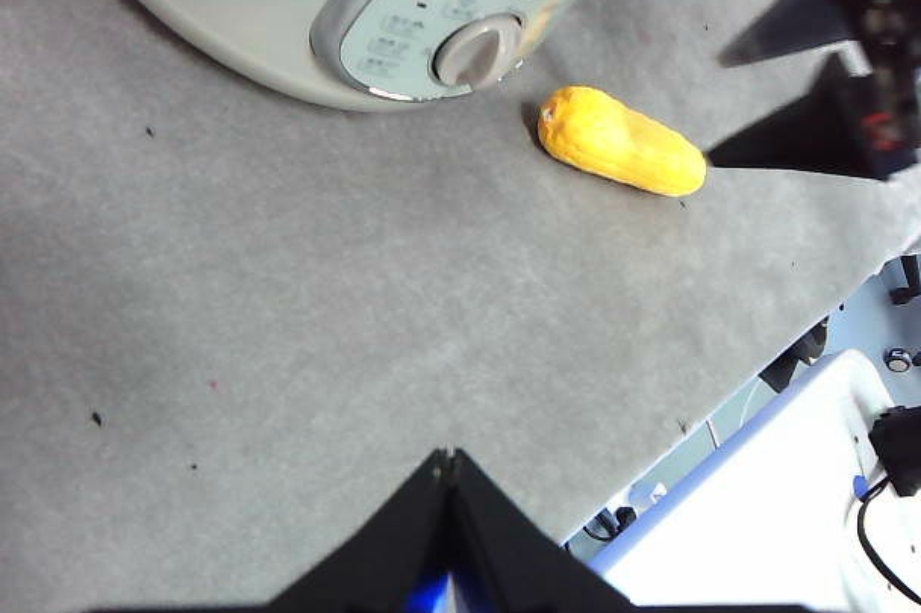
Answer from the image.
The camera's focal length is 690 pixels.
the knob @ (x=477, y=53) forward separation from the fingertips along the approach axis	18 centimeters
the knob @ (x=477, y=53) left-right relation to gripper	right
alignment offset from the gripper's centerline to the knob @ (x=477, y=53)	1 centimeter right, 8 centimeters up
